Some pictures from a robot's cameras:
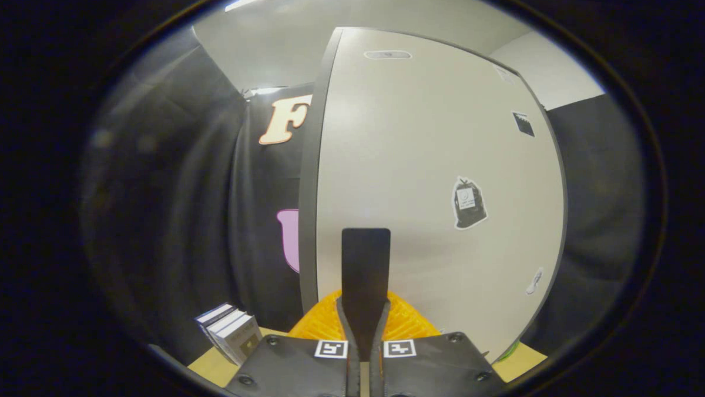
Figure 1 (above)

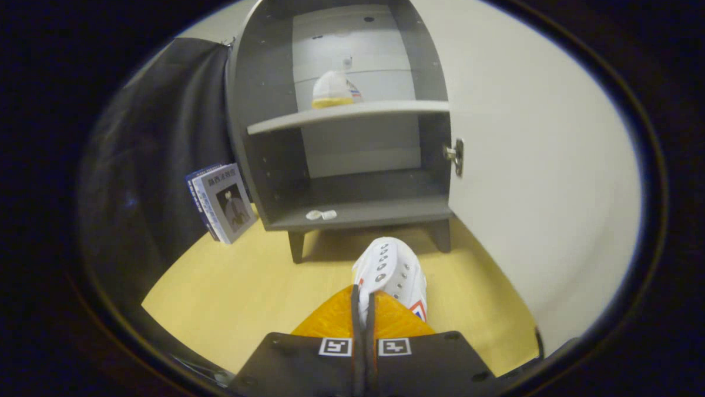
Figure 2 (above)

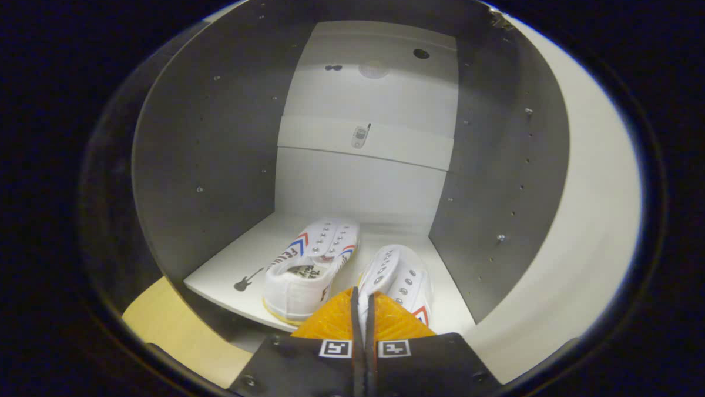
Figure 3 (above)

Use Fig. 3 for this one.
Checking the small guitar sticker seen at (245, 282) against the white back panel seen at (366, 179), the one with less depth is the small guitar sticker.
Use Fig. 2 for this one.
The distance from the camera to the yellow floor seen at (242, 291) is 327 millimetres.
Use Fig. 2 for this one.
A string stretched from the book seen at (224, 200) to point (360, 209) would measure 441 millimetres.
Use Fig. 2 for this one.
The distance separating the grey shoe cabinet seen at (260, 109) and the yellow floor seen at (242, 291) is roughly 435 millimetres.
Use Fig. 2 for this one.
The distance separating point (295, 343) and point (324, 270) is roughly 346 millimetres.
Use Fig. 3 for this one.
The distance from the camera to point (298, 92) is 323 millimetres.
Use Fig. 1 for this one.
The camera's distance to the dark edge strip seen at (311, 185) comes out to 160 millimetres.
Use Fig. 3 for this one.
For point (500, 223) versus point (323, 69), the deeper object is point (323, 69).
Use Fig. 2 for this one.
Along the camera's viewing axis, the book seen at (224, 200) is 505 millimetres out.
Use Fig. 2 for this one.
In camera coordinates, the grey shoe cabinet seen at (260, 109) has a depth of 308 millimetres.
